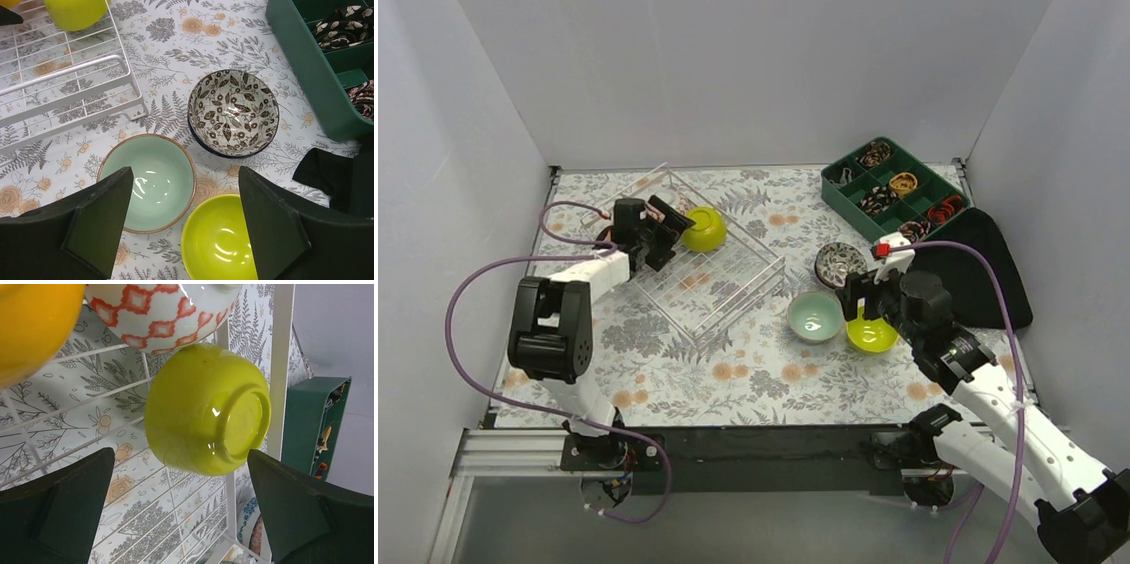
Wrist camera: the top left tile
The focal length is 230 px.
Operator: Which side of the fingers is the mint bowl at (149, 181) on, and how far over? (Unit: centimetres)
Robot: About 5.2 centimetres left.
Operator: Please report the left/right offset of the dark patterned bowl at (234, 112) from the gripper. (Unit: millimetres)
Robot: For the dark patterned bowl at (234, 112): 69 millimetres right.
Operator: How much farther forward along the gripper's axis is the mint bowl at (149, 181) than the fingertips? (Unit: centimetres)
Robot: 8.4 centimetres ahead.
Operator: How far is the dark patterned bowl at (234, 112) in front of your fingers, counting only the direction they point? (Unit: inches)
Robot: I'd say 6.7 inches.
